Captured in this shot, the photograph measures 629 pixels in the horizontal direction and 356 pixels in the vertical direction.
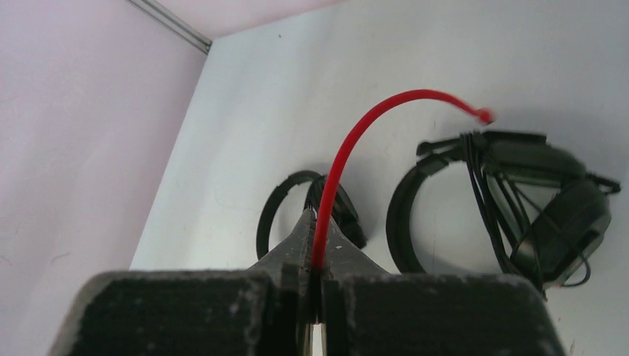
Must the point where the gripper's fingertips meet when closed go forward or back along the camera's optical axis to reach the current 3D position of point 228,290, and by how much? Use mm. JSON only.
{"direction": "back", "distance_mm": 116}

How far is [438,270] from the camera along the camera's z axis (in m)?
0.335

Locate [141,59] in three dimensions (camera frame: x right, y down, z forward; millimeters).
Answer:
(-427, -288, 768)

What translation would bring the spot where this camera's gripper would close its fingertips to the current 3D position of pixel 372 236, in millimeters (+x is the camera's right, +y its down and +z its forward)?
(69, 53, 242)

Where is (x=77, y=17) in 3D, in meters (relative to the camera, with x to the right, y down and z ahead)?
(-0.505, -0.340, 0.665)

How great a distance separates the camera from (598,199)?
0.227m

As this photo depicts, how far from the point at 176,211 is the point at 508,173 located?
62.0 centimetres

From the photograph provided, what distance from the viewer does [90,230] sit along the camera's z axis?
731mm

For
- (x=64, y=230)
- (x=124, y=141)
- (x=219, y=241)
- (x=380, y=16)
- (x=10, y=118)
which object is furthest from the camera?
(x=124, y=141)

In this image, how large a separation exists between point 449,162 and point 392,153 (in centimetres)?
8.6

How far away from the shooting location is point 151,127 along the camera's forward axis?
2.646ft

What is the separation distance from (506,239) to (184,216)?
575 mm

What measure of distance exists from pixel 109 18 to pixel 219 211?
0.522m

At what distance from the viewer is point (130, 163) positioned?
77.9 centimetres

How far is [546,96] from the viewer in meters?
0.322

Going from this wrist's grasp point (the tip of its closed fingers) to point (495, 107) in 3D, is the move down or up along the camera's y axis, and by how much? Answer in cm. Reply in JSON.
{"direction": "up", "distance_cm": 9.6}

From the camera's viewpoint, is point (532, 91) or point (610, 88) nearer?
point (610, 88)

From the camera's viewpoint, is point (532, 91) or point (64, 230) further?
point (64, 230)

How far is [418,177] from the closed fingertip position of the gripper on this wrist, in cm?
23.0

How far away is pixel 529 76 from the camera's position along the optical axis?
33.8 cm

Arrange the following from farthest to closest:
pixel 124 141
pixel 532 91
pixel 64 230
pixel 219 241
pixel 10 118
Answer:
pixel 124 141 > pixel 64 230 > pixel 10 118 > pixel 219 241 > pixel 532 91

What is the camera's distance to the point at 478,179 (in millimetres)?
296

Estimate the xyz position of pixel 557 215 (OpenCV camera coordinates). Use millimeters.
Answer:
(173, 27, 228)

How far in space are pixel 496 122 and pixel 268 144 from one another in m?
0.356

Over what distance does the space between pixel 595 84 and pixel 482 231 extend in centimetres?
17.4

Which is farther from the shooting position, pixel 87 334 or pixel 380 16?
pixel 380 16

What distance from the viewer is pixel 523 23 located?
35.9cm
